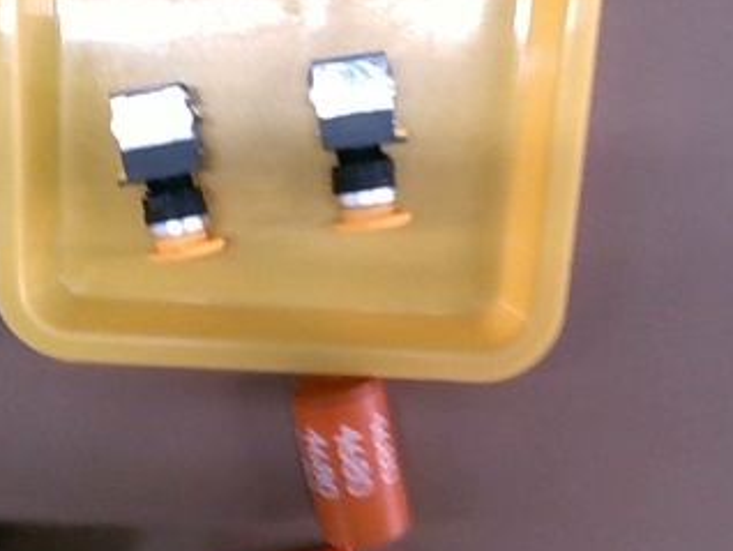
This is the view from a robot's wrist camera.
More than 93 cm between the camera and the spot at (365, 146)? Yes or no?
No.

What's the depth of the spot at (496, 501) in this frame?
47.0 cm.

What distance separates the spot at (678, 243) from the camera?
44.5 cm.

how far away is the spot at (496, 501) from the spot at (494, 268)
12.5 cm.

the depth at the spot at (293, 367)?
42.4 cm.

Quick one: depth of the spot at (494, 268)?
44.4 cm.

